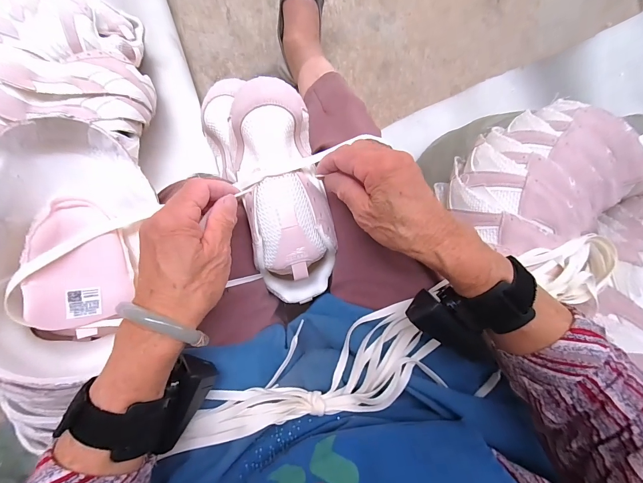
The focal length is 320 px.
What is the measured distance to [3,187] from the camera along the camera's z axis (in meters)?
0.231

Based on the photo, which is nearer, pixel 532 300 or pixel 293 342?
pixel 532 300

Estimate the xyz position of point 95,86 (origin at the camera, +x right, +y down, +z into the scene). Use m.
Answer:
(-0.349, -0.239, 0.492)

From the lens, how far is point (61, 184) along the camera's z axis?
266 millimetres

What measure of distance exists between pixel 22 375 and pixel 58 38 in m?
0.537

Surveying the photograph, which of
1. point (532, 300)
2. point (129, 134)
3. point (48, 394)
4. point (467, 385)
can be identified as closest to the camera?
point (532, 300)

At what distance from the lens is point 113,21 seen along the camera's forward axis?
536 mm

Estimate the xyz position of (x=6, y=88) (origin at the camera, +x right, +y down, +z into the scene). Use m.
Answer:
(-0.448, -0.217, 0.453)

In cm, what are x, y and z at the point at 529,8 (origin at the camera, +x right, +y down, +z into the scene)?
(48.9, -54.8, 75.1)

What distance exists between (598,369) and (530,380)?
0.149ft

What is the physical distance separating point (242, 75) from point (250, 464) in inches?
26.41

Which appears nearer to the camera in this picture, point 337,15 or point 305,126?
point 305,126

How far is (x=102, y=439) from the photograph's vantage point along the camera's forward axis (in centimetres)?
19.4

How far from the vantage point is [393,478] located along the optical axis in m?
0.223

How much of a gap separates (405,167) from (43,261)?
0.305 m

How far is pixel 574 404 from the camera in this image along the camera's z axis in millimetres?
229

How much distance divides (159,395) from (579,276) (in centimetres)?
40.1

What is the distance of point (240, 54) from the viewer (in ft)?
2.186

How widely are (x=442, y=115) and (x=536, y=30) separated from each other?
329 millimetres

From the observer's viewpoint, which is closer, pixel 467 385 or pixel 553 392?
pixel 553 392

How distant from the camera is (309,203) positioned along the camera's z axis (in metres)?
0.314

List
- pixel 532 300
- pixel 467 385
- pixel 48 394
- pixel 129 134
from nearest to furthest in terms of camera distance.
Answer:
pixel 532 300, pixel 48 394, pixel 467 385, pixel 129 134

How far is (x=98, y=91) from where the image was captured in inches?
19.51
